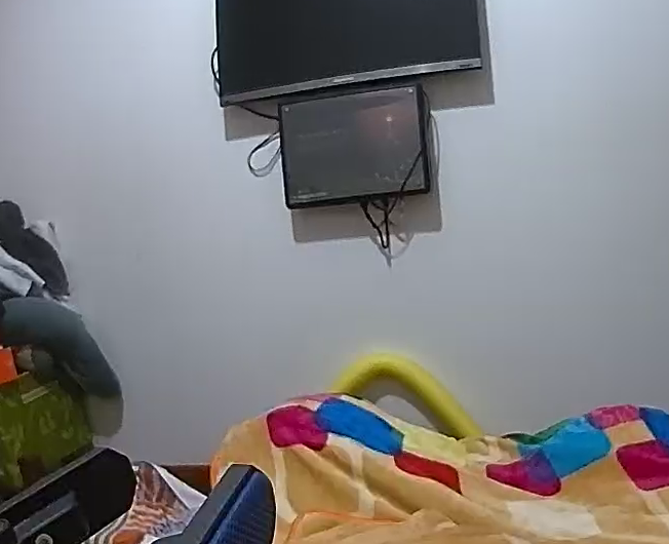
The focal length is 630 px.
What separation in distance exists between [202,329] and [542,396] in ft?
3.366

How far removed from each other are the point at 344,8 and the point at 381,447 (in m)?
1.179

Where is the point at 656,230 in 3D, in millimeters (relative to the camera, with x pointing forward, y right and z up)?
(1542, 853, 121)

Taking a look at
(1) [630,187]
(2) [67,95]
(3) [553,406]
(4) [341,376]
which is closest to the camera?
(1) [630,187]

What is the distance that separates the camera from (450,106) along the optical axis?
164.8cm

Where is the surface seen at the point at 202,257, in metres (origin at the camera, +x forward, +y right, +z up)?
(1.887, -0.400, 0.047)

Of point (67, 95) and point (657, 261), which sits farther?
point (67, 95)

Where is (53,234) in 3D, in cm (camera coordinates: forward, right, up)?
(202.0, -97.0, 13.6)

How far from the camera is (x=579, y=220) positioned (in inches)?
62.80

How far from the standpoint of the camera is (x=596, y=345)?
1622 millimetres

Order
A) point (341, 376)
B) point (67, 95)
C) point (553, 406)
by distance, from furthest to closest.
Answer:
point (67, 95), point (341, 376), point (553, 406)

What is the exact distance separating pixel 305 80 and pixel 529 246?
2.479 ft

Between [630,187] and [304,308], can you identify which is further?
[304,308]

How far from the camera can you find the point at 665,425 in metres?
0.893

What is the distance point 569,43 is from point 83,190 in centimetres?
154.6

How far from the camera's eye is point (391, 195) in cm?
166.1

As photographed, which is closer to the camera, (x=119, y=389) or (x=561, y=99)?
(x=561, y=99)

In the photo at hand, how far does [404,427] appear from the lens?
3.531ft

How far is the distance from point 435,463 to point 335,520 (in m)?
0.221

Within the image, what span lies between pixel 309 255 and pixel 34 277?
91.1cm

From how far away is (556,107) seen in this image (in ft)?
5.166

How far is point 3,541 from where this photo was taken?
0.383 feet

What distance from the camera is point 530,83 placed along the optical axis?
1.584 meters
